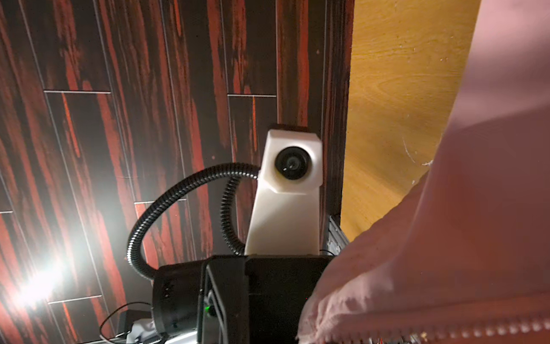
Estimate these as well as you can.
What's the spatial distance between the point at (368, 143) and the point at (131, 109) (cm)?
Roughly 50.0 centimetres
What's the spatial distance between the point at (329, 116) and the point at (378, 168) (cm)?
Roughly 25.1 centimetres
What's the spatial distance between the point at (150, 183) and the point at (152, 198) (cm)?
Roughly 3.4 centimetres
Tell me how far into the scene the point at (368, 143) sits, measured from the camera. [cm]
Roughly 54.8 centimetres
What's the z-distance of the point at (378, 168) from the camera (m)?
Roughly 0.512 metres
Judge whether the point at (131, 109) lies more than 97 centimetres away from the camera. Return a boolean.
False
